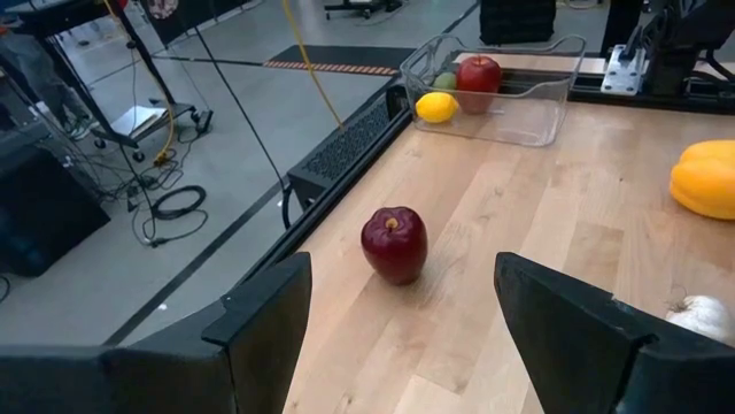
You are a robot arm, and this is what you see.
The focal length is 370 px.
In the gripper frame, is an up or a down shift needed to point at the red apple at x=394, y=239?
Down
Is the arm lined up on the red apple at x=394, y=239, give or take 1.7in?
No
